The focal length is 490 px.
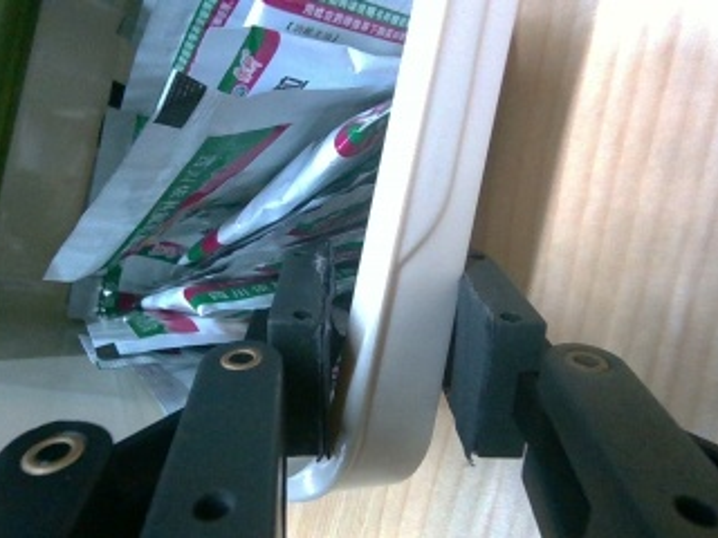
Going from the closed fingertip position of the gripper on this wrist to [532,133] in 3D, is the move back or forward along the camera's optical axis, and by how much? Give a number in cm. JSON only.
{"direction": "forward", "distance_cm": 2.0}

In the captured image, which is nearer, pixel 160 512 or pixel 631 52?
pixel 160 512

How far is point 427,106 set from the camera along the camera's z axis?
8.0cm

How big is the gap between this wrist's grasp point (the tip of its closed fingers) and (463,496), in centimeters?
6.3

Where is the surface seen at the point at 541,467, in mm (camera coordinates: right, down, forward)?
(25, 28, 69)

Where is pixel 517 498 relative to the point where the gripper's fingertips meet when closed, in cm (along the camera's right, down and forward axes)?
(3.4, 4.9, 0.7)

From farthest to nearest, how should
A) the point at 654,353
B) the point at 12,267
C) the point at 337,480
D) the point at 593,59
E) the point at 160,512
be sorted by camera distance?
the point at 12,267 → the point at 593,59 → the point at 654,353 → the point at 337,480 → the point at 160,512

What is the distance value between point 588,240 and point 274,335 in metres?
0.08

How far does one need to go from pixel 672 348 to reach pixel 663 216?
27 mm

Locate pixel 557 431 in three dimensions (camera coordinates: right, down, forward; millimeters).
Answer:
(26, 21, 64)

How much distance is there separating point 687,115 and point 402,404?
0.277 ft

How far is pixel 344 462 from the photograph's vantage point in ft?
0.26

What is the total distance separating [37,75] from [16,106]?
0.01 metres

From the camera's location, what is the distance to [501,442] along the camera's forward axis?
0.08 metres

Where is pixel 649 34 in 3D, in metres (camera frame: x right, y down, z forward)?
(0.066, -0.053, 0.112)

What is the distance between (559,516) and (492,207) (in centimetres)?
9.4

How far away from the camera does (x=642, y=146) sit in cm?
11.0

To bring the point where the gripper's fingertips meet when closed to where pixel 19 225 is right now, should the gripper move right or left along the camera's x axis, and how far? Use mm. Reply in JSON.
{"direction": "left", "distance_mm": 125}

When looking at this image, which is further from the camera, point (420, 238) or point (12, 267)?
point (12, 267)

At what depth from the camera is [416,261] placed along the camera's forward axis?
0.271 feet

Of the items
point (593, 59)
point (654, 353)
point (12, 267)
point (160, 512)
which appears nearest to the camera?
point (160, 512)

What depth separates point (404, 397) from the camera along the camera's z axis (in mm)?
83

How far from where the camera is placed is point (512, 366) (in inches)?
2.91

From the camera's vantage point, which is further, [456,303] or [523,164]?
[523,164]

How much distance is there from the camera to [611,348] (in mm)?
109

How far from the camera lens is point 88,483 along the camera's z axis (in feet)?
0.17

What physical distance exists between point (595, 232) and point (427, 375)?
0.06 metres
